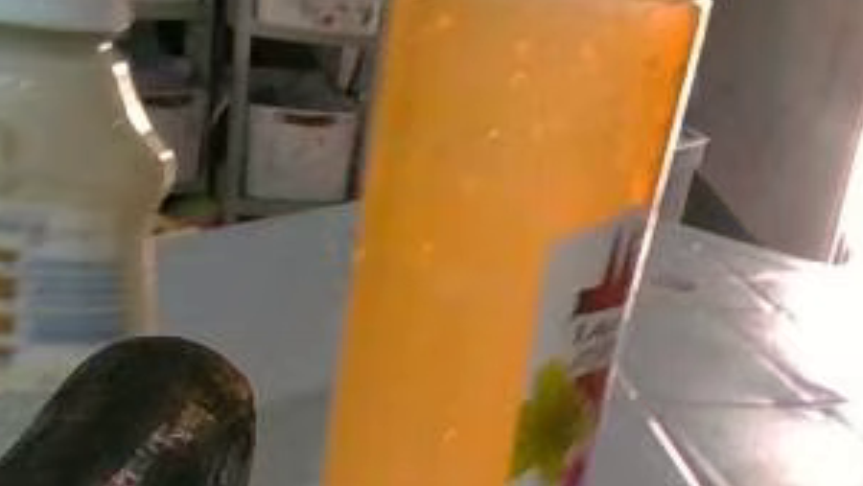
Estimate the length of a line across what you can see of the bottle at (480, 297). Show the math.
True span: about 4.8 cm
Opposite edges: (353, 272), (624, 327)
Apparent span = sqrt((624 - 353)^2 + (327 - 272)^2) = 277 px
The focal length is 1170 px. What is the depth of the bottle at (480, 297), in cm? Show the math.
Distance = focal length * true span / apparent span = 1170 * 4.8 / 277 = 20.3 cm
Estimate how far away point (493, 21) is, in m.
0.18
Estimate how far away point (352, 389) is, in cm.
21.0
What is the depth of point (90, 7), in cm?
23.2
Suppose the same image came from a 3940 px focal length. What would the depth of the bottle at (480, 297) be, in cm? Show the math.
Distance = focal length * true span / apparent span = 3940 * 4.8 / 277 = 68.3 cm
